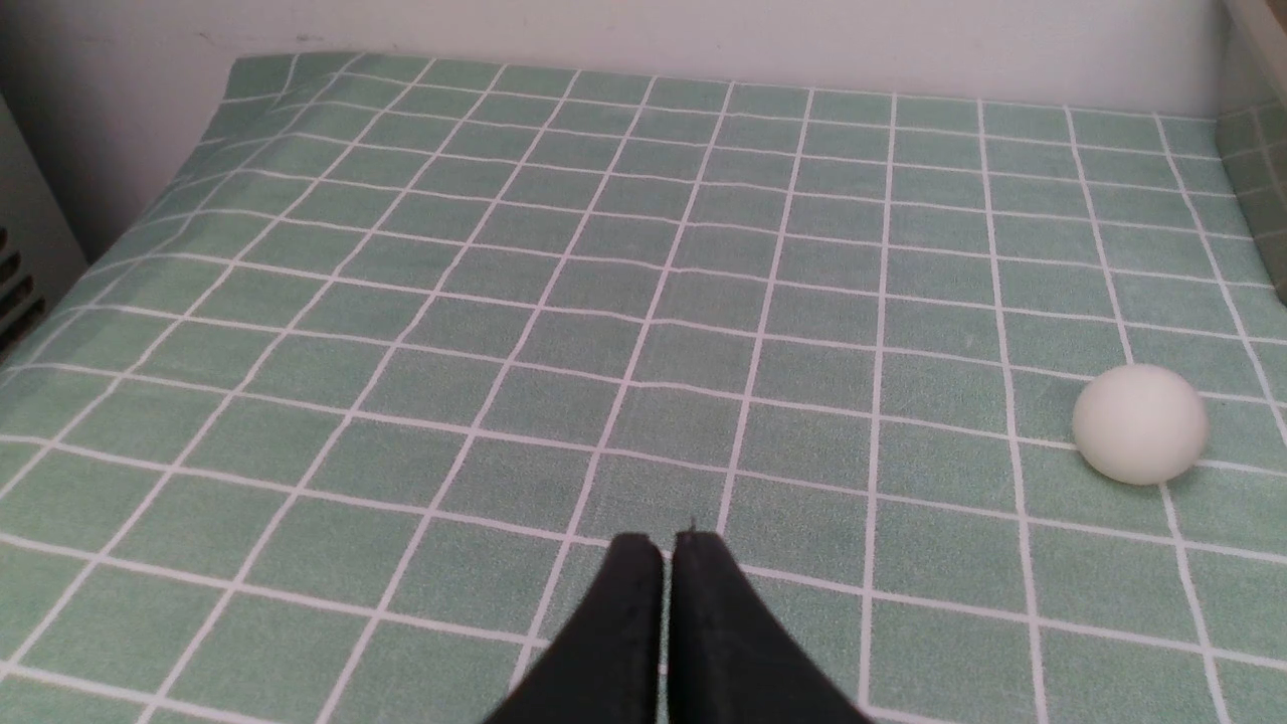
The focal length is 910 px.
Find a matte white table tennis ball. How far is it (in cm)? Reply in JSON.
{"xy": [1141, 428], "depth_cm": 28.1}
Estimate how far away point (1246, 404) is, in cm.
32.2
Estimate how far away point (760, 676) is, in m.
0.081
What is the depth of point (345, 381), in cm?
33.3
